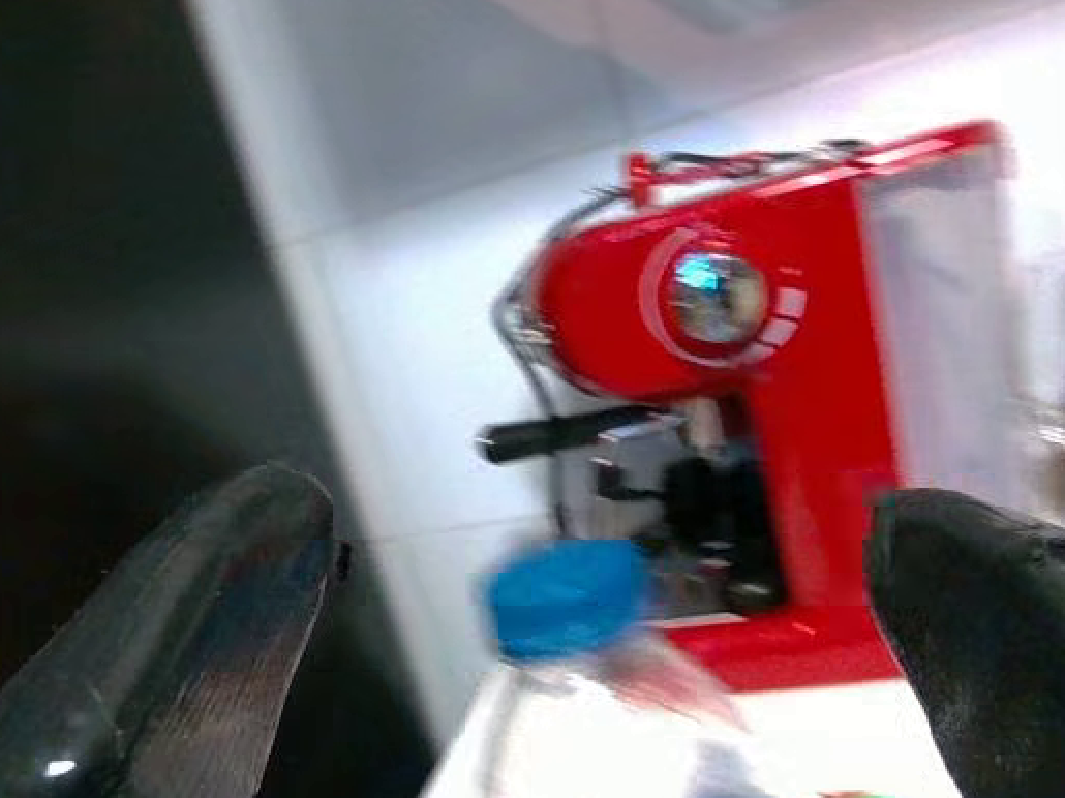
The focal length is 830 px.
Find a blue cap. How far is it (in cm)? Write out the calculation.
Position in the image: (569, 594)
Edge pixels: (492, 616), (647, 578)
Size in the image = sqrt((647 - 492)^2 + (616 - 578)^2) = 160 px
Actual size: about 2.9 cm
Distance from the camera = focal length * actual size / size in the image = 830 * 2.9 / 160 = 15.0 cm
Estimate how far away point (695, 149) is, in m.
0.60
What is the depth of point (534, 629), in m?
0.14
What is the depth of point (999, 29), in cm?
52.6
